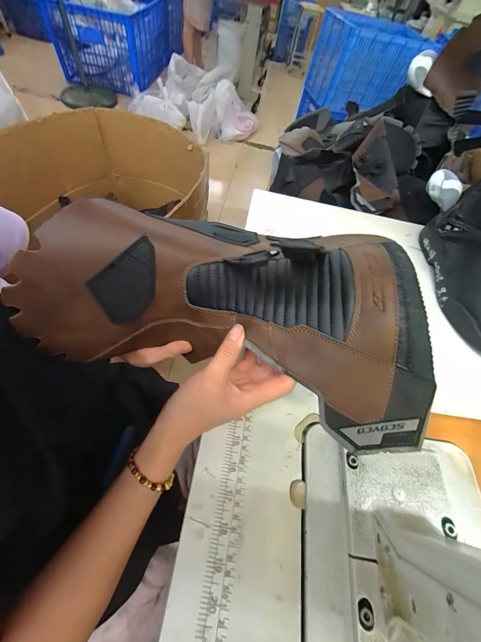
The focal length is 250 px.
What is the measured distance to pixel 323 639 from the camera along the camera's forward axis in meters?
0.221

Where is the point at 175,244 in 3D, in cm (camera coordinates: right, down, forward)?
(-6.6, -7.7, 24.7)

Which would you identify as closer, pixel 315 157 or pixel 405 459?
pixel 405 459

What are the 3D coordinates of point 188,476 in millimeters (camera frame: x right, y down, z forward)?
(-93, 272, 450)

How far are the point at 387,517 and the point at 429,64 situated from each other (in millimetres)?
1000

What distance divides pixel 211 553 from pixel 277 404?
0.153 metres

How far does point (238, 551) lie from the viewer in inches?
9.55

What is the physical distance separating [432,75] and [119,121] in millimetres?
1014

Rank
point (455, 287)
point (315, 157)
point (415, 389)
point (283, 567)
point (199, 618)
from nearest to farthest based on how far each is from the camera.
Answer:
point (415, 389), point (199, 618), point (283, 567), point (455, 287), point (315, 157)

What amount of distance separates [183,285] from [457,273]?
1.502 feet

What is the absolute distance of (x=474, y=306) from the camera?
0.394m

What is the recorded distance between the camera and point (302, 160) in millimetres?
648

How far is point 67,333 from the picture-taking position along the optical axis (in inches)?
8.95

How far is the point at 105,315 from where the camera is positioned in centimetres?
23.1

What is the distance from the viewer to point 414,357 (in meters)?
0.197

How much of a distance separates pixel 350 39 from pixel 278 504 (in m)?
2.837

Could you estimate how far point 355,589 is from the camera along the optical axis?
230mm

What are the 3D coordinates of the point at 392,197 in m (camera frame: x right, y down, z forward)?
(0.395, -0.324, 0.652)

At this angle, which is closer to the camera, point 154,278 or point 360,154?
point 154,278

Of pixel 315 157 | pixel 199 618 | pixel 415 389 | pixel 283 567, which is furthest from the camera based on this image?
pixel 315 157

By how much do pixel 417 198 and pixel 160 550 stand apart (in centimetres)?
94.9

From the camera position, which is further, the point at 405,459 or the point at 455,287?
the point at 455,287

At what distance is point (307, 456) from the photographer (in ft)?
0.951
